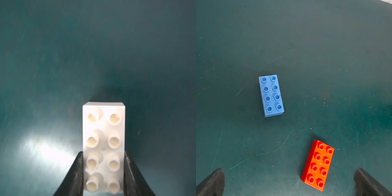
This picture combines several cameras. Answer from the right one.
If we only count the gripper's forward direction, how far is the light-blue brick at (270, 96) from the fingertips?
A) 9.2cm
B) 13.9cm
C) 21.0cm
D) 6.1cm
B
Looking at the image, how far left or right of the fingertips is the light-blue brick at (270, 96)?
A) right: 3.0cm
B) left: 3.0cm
B
